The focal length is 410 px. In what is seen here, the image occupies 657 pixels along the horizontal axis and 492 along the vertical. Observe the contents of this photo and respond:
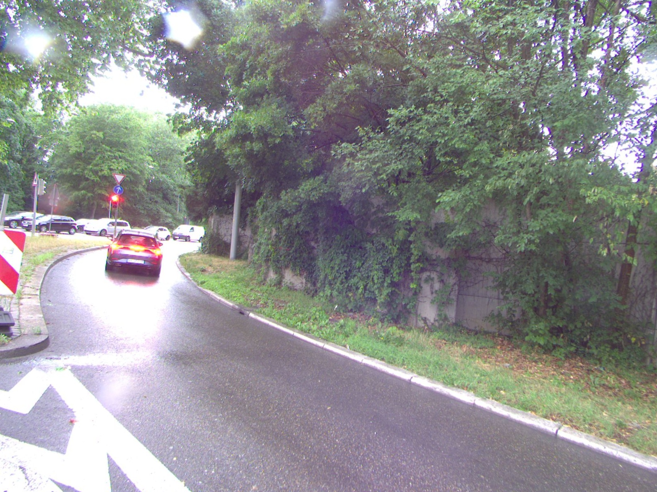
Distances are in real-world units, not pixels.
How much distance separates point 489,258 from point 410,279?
2.23 metres

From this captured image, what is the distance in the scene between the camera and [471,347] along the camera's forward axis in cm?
755

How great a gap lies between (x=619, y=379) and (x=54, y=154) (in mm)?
64743

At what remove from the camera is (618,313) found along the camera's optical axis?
7.13 metres

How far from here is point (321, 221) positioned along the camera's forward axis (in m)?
9.73

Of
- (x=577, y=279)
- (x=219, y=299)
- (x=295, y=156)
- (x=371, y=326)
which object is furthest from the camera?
(x=219, y=299)

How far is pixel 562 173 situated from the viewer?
495 cm

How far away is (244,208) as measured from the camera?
25808 mm

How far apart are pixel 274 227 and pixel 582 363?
9738 millimetres

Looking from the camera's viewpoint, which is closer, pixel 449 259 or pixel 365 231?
pixel 449 259

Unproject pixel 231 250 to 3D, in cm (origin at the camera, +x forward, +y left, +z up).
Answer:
(2523, 592, -27)

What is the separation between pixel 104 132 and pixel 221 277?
50.1 meters

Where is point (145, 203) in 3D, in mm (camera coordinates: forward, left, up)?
(65135, 28557, 6406)

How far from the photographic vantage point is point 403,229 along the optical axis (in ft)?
27.8

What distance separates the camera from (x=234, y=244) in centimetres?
2251

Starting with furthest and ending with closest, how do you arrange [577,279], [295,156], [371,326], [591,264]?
1. [295,156]
2. [371,326]
3. [577,279]
4. [591,264]

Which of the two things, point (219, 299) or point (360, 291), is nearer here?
point (360, 291)

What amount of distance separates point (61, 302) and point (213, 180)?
59.5 ft

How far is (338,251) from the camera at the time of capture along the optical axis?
1014cm

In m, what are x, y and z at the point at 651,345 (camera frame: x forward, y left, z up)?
(7.10, -5.89, -1.75)

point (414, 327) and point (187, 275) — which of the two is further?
point (187, 275)

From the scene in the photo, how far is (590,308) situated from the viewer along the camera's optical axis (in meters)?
7.35

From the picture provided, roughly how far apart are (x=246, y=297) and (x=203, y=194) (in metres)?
15.6
